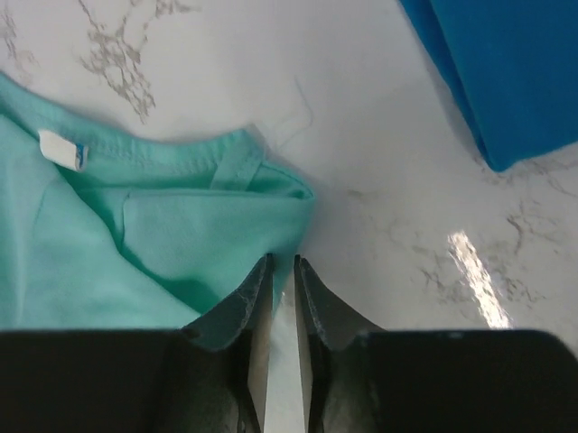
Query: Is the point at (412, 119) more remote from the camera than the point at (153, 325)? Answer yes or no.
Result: no
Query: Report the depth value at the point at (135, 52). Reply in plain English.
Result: Measured from the camera, the point at (135, 52) is 16.5 cm away.
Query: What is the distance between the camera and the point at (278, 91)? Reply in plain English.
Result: The camera sees the point at (278, 91) at a depth of 14.8 cm.
